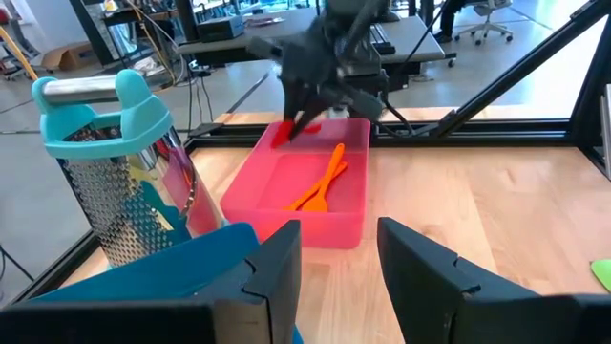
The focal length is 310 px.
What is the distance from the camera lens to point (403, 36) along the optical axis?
3.297ft

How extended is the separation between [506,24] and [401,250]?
5.311 meters

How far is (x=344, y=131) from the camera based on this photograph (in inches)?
22.93

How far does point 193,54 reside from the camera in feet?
3.125

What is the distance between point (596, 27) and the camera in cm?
43.5

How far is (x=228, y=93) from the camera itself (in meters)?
3.484

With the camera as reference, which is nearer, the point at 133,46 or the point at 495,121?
the point at 495,121

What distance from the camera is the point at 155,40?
406.9 centimetres

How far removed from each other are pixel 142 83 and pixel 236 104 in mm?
2759

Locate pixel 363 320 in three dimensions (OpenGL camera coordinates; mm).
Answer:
(56, -148, -313)

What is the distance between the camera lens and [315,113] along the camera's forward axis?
37.5 centimetres

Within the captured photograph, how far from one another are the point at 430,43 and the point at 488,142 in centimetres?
45.8

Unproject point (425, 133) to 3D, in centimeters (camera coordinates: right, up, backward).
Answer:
(21.4, 7.7, -56.4)

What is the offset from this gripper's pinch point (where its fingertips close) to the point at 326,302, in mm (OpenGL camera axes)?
(10, -119, -227)

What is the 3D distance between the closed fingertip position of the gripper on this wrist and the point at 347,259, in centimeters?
28.7

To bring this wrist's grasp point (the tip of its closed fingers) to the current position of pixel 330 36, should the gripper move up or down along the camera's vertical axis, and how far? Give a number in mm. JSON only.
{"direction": "up", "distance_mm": 168}

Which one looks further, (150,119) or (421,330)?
(150,119)

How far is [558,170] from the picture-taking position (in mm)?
467

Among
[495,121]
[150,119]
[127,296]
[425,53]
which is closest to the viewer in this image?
[150,119]

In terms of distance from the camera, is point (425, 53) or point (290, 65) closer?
point (290, 65)

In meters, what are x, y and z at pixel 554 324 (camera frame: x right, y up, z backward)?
(0.031, -0.019, -0.038)

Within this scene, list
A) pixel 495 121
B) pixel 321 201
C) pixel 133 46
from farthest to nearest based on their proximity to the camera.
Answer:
1. pixel 133 46
2. pixel 495 121
3. pixel 321 201

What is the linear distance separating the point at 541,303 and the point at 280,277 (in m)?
0.046

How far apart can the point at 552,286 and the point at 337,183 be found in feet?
0.978

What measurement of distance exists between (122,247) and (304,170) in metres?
0.300

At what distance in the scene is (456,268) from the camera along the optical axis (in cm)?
6.8

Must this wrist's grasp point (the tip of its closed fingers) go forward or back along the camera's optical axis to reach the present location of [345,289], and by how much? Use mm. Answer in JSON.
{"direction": "forward", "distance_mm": 237}
